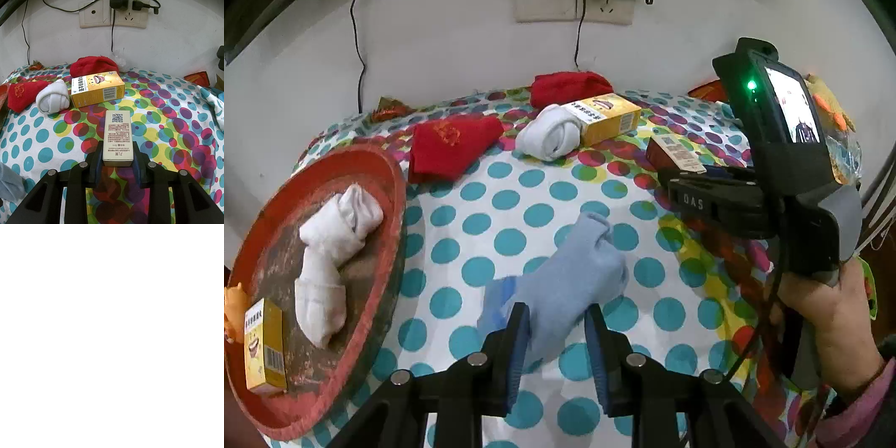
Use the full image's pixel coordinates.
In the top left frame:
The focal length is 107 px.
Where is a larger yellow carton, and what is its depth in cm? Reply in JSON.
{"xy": [98, 90], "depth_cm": 15.4}
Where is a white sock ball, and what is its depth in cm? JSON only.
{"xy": [53, 98], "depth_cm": 13.2}
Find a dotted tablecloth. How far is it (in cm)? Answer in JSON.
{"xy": [178, 130], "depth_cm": 14.2}
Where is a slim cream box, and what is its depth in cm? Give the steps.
Position in the image: (117, 133)
Edges: (104, 138), (132, 138)
Size in pixels = 132 − 104 = 28 px
Real size ≈ 2.8 cm
Depth = focal length × real size ÷ size in pixels = 107 × 2.8 ÷ 28 = 10.7 cm
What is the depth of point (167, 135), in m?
0.137
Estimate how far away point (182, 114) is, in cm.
16.3
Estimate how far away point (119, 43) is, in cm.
22.0
